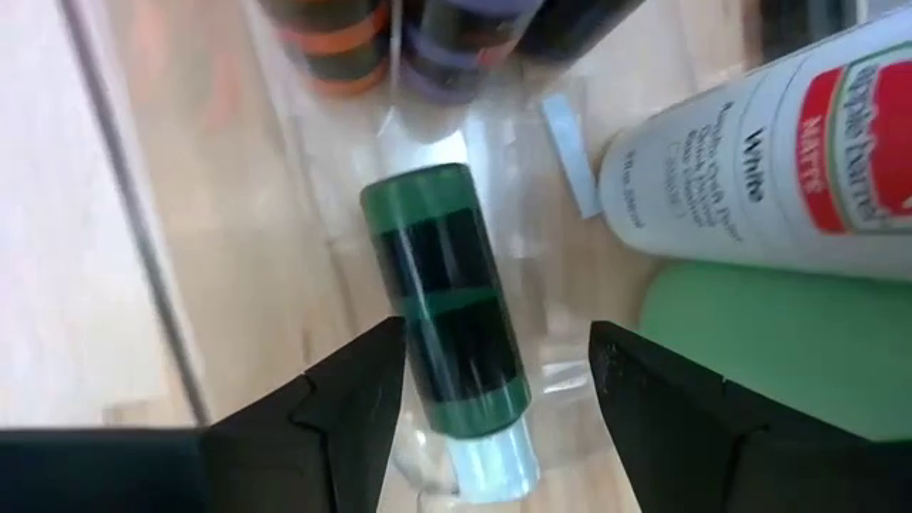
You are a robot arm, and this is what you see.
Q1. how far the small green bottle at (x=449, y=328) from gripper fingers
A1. 0.5 in

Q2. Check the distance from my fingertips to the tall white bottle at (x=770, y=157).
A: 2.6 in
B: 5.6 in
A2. A

